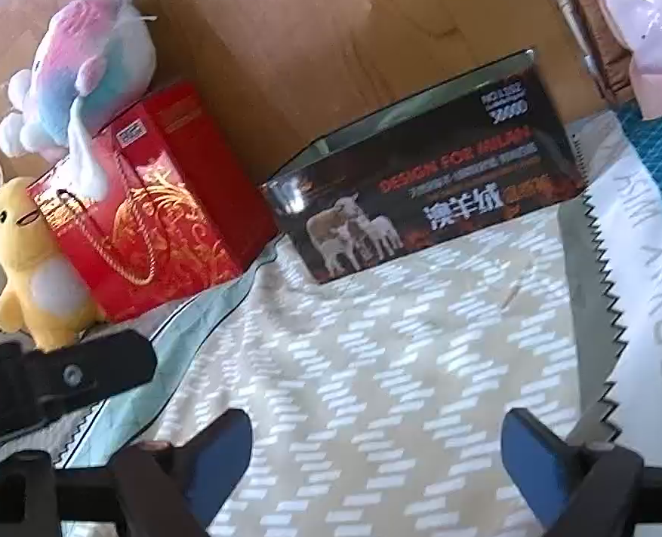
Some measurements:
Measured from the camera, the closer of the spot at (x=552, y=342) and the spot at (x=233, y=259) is the spot at (x=552, y=342).
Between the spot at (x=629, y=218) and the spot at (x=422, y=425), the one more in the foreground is the spot at (x=422, y=425).
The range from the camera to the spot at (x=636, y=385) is fifteen centimetres.
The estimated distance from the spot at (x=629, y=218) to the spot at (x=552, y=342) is nine centimetres.
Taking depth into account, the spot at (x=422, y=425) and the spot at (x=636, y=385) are nine centimetres apart.
